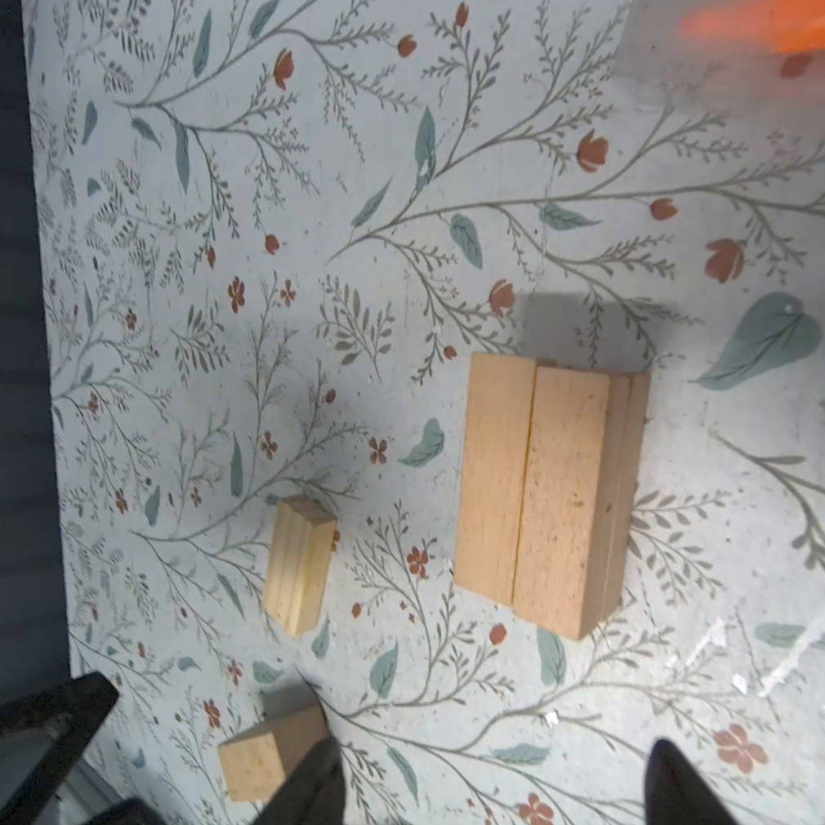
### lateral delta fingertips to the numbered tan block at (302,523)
Something like 8.9 centimeters left.

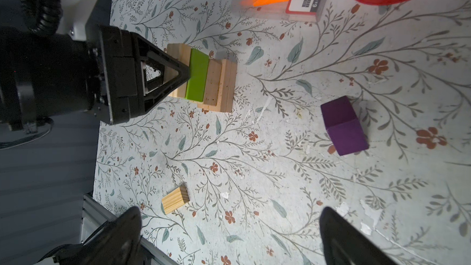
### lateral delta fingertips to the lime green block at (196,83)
Something like 4.2 centimeters left.

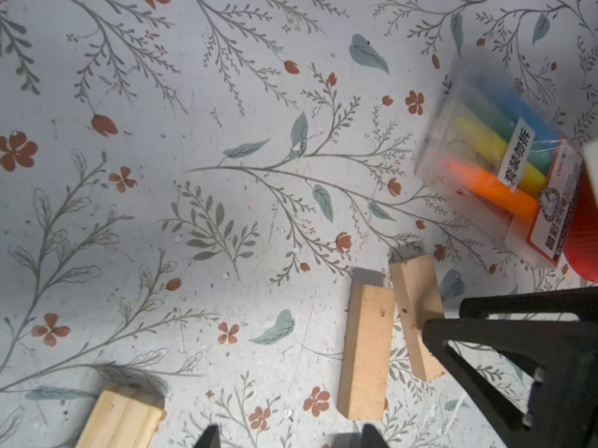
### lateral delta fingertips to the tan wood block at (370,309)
Something like 5.1 centimeters right.

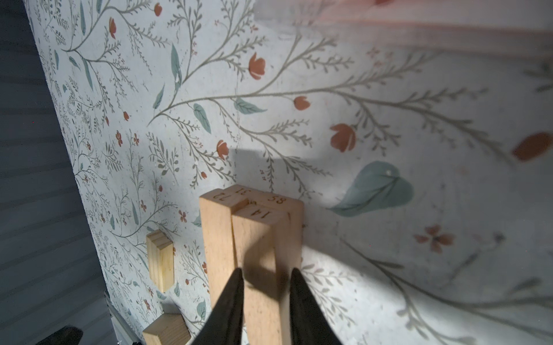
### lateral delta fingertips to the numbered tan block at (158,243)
Something like 11.0 centimeters left.

